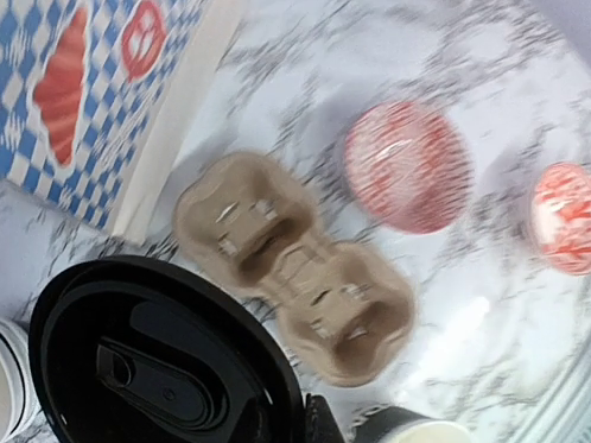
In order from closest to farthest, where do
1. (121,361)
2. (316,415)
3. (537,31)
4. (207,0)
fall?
(316,415) → (121,361) → (207,0) → (537,31)

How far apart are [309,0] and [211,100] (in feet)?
0.554

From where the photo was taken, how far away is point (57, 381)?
10.0cm

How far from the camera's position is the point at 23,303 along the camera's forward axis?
12.29 inches

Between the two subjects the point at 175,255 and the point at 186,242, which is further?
the point at 175,255

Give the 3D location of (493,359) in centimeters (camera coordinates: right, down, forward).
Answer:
(20.1, 14.1, 35.9)

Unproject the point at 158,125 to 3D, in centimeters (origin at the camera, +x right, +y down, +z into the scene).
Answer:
(-10.0, -7.0, 27.5)

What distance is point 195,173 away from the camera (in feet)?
1.165

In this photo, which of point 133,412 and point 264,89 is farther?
point 264,89

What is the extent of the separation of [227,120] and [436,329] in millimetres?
281

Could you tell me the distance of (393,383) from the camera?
1.127ft

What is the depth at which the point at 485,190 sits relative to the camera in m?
0.391

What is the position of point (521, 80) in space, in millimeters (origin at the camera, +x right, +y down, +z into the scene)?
(286, -174, 428)

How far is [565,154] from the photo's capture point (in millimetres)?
416

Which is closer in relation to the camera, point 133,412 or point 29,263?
point 133,412

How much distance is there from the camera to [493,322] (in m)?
0.365

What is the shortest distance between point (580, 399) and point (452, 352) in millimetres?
211

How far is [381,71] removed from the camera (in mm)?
400

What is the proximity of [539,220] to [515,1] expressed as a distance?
329mm

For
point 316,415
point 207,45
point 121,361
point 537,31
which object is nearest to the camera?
point 316,415

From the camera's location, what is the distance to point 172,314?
0.091 meters

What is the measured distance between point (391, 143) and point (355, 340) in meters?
0.184

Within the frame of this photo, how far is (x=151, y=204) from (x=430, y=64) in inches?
13.03
